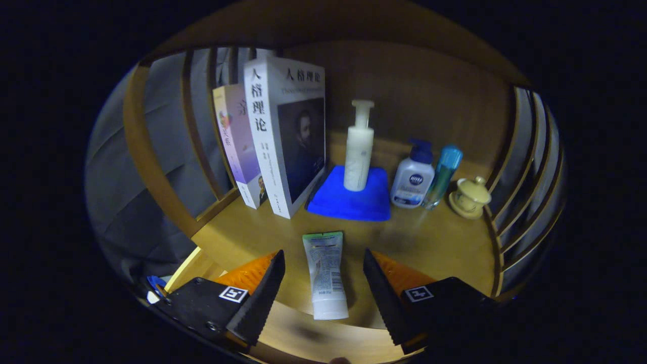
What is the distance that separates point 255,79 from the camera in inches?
5.01

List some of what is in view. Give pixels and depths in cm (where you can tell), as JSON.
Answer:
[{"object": "blue cloth", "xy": [351, 201], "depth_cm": 26.1}, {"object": "yellow lidded cup", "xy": [471, 197]}, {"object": "white squeeze tube", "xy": [325, 275], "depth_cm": 15.6}, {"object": "white pump bottle", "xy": [359, 147], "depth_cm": 24.0}, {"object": "wooden countertop", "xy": [434, 242], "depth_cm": 20.4}, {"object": "teal bottle", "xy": [442, 175], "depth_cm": 21.4}]

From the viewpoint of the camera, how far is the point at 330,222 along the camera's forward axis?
0.833 ft

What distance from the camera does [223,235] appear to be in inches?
8.83

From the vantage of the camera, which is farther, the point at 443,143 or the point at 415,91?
the point at 443,143

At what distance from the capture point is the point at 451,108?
20.8cm

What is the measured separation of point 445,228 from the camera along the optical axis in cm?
22.3

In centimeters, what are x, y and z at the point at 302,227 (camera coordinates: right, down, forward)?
(-3.9, 6.8, 24.7)

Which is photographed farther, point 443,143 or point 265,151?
point 443,143

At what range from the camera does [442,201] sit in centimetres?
28.0

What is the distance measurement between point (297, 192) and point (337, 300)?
0.622ft

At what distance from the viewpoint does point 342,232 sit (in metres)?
0.234

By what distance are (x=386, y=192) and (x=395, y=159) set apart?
9.8 centimetres

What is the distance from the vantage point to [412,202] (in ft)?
0.838

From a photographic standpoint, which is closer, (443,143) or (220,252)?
(220,252)

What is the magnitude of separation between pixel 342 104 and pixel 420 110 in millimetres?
155

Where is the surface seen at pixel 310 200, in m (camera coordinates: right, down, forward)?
(-0.029, 0.023, 0.271)

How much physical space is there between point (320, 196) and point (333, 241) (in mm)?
91
